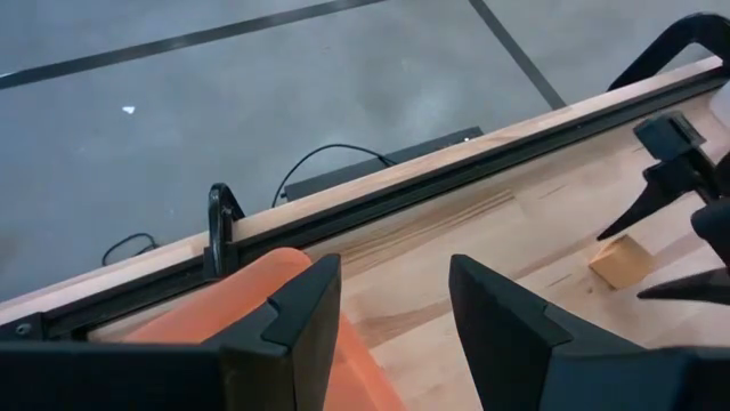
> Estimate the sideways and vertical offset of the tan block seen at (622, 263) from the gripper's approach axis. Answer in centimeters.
right 20.0, down 9.0
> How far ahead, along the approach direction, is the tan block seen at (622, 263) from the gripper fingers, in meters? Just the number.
0.173
